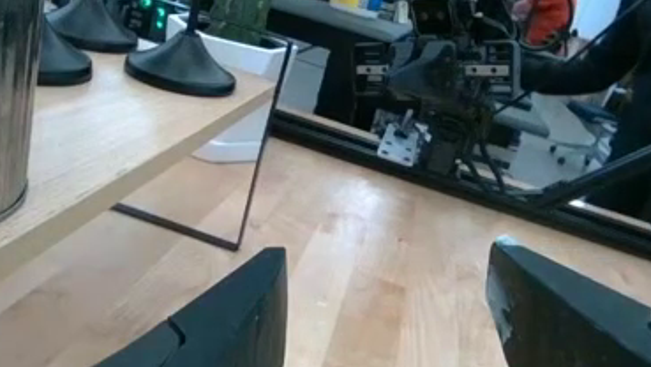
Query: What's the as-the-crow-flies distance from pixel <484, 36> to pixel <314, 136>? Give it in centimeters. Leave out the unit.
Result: 29.1
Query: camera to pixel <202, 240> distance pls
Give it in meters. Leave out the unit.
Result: 0.482
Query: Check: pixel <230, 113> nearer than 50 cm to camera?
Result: yes
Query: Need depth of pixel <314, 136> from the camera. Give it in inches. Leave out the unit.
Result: 31.1
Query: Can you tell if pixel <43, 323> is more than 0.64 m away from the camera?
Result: no
